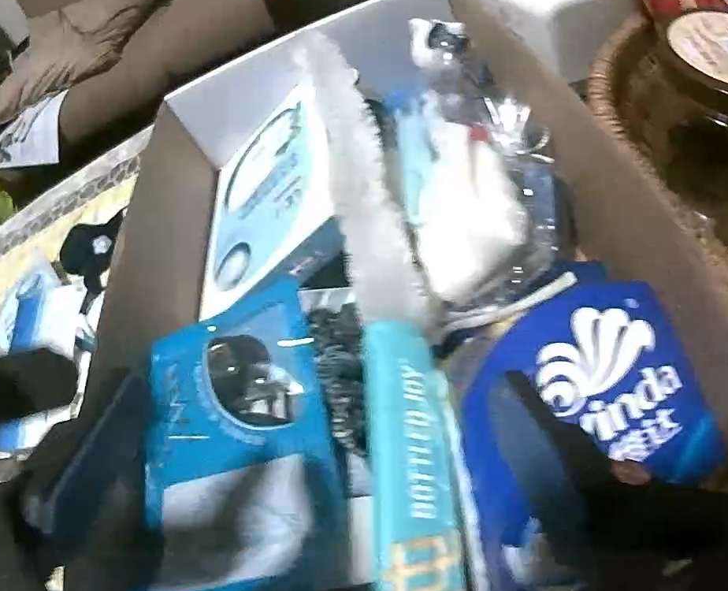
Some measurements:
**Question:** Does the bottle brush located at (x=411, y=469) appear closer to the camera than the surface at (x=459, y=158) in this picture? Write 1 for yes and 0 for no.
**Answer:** 1

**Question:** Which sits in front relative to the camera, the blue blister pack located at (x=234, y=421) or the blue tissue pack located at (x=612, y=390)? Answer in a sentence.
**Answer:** The blue tissue pack is closer.

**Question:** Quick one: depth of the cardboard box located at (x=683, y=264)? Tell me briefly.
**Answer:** Close to 0.15 metres.

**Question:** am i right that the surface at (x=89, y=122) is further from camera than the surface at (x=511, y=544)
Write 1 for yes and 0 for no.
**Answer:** 1

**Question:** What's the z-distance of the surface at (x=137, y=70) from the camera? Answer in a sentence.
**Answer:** It's roughly 0.94 metres from the lens.

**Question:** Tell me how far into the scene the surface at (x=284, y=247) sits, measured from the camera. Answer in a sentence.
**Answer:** It's 0.27 metres away.

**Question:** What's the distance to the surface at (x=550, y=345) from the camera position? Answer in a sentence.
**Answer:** Its depth is about 0.15 metres.

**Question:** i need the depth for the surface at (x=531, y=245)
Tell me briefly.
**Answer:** Looks like 0.20 metres.

